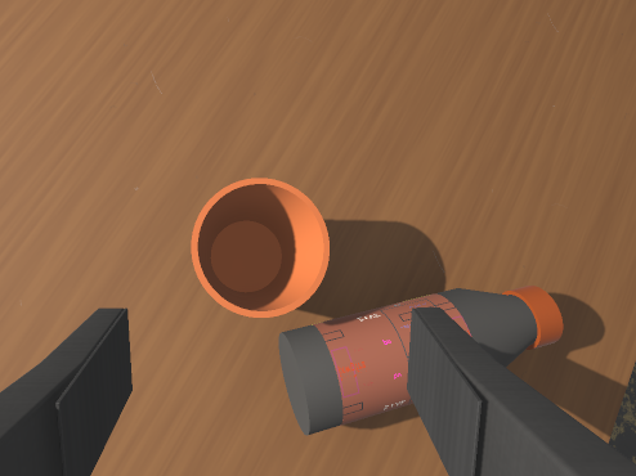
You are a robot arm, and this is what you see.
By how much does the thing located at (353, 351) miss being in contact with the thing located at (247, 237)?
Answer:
0.6 in
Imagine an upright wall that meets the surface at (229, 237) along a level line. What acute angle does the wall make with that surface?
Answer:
90 degrees
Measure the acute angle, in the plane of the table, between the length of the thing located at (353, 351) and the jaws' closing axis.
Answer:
13 degrees
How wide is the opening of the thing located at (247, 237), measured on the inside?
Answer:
2.0 in
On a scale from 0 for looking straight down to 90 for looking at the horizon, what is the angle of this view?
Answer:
17 degrees
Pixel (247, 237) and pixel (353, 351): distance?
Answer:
3.0 in
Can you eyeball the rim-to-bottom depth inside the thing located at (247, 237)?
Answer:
2.0 in
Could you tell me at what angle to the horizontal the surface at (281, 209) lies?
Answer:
81 degrees
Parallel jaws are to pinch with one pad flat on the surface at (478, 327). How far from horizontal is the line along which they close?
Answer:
74 degrees
